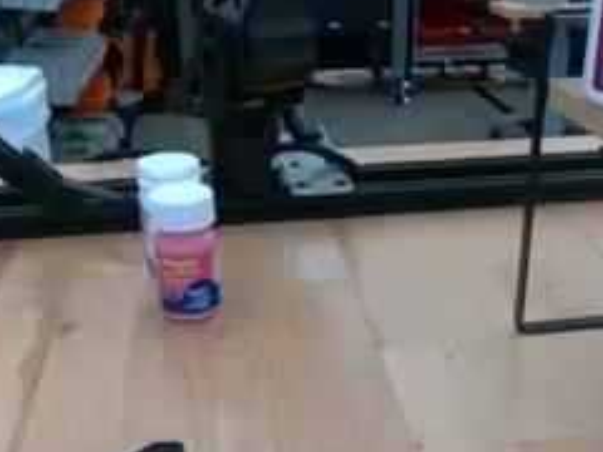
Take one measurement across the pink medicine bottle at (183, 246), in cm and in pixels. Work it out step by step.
Actual size ≈ 8.2 cm
Opposite edges: (177, 183), (190, 321)
Size in the image = √((190 − 177)² + (321 − 183)²) = 139 px
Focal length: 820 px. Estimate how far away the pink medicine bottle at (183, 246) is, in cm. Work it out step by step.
Depth = focal length × actual size ÷ size in the image = 820 × 8.2 ÷ 139 = 48.4 cm
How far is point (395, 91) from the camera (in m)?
4.055
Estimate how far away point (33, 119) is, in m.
2.147
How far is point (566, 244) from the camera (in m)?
0.593
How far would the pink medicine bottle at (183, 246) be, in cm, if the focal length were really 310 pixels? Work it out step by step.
Depth = focal length × actual size ÷ size in the image = 310 × 8.2 ÷ 139 = 18.3 cm
